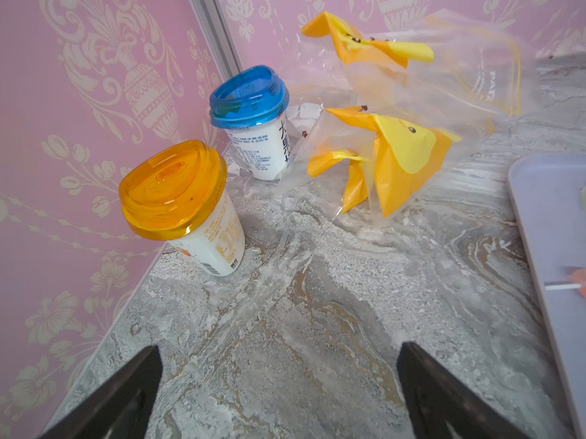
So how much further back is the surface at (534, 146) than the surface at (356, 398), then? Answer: about 9.5cm
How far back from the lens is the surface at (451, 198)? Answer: about 25.5cm
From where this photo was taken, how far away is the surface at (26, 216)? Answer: about 23.3cm
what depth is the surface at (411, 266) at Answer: about 22.3cm
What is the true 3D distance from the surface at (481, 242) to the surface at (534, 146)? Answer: about 13.8cm
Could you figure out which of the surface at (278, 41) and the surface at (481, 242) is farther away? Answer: the surface at (278, 41)
